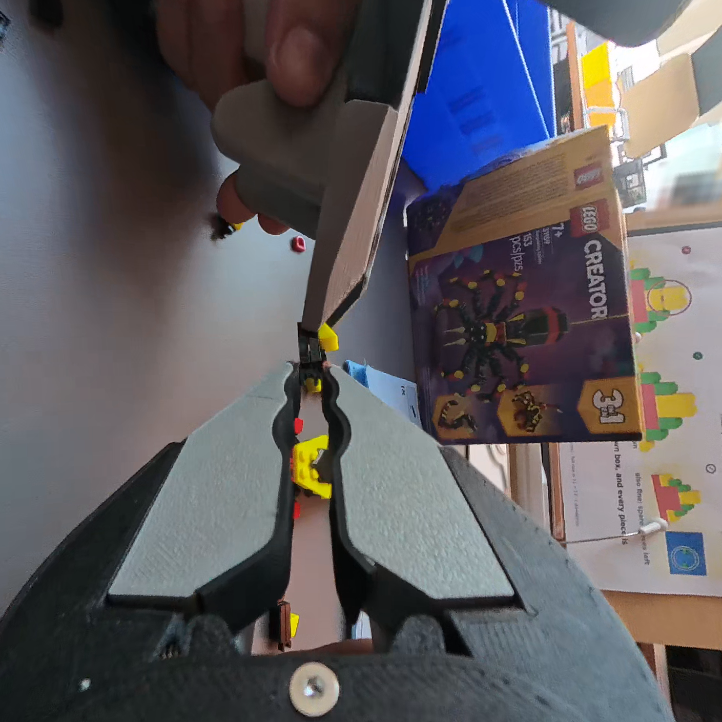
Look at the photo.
Who's closer to the camera, the surface at 627,134 or the surface at 718,367? Tell me briefly. Should be the surface at 718,367.
Who's closer to the camera, the surface at 4,506 or the surface at 420,564? Tell me briefly. Should be the surface at 420,564.
Who's closer to the camera, the surface at 4,158 or the surface at 102,153? Tell me briefly. Should be the surface at 4,158.
Checking: how far is the surface at 4,506 from the surface at 4,158? Tell me briefly. About 108 millimeters.
Depth estimate for the surface at 662,338, please. Tell me briefly. Approximately 367 millimeters.
how far the surface at 627,134 from the surface at 662,338
Tell me briefly. Roughly 2023 millimeters in a straight line.
